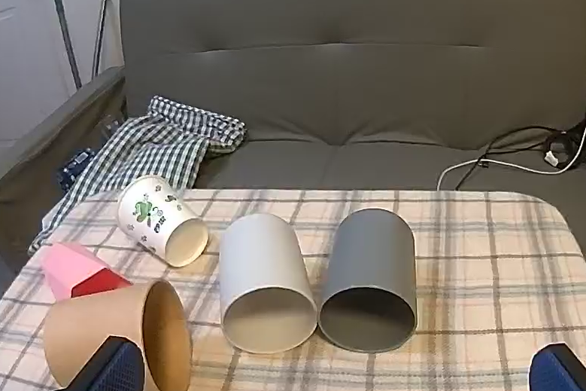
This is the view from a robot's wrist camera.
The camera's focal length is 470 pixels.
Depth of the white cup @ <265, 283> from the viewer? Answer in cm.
approximately 30.4 centimetres

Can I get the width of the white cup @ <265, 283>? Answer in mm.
approximately 64 millimetres

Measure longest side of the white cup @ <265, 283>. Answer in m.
approximately 0.111 metres

